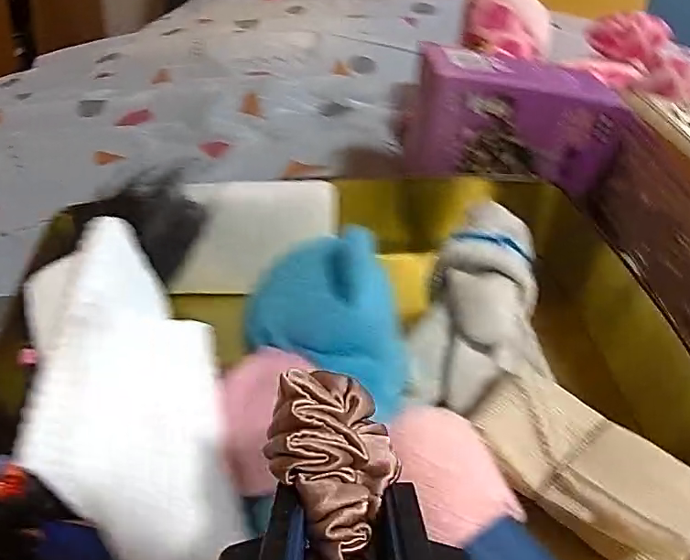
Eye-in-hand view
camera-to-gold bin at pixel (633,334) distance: 9.5 inches.
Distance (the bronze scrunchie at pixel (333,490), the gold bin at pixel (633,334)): 7.7 inches.
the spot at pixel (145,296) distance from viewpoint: 7.8 inches.
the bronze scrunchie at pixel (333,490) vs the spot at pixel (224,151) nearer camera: The bronze scrunchie at pixel (333,490).
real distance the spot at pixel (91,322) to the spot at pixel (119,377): 0.8 inches.
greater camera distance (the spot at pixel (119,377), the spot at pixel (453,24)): The spot at pixel (453,24).
